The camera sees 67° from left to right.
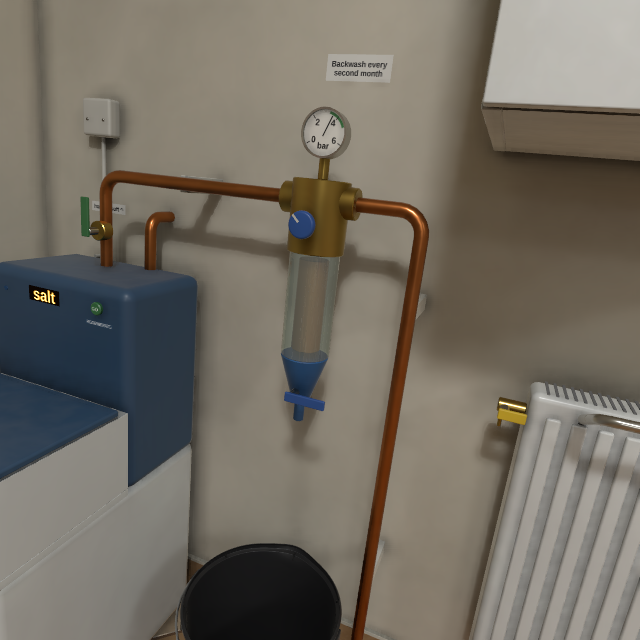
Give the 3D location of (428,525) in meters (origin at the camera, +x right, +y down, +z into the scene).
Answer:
(0.205, 0.388, 0.906)

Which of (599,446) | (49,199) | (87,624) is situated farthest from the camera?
(49,199)

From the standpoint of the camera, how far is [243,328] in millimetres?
962

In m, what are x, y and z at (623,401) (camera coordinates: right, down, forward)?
(0.436, 0.117, 0.690)

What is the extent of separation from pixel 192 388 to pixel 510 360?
0.609 m

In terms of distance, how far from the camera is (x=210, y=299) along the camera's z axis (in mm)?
976

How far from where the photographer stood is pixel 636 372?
0.725 meters

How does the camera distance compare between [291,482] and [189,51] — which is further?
[291,482]

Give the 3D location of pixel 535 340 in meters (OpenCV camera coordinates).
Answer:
(0.344, 0.033, 0.767)

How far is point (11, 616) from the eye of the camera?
2.177ft

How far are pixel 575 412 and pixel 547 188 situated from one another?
329 mm

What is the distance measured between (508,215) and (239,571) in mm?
836

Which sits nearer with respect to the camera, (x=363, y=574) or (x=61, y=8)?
(x=363, y=574)

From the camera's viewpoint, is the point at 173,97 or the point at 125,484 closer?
the point at 125,484

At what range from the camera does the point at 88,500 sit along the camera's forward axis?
76.1cm

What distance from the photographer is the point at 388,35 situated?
0.750m

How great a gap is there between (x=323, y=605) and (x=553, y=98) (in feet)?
2.989

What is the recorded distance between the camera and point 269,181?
0.875 meters

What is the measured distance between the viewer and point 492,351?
0.795 m

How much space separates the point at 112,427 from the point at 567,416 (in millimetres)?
694

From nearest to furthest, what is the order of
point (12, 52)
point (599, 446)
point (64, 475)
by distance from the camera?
1. point (599, 446)
2. point (64, 475)
3. point (12, 52)

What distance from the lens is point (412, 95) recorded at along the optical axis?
75.6 centimetres

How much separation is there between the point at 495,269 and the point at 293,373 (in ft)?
1.194
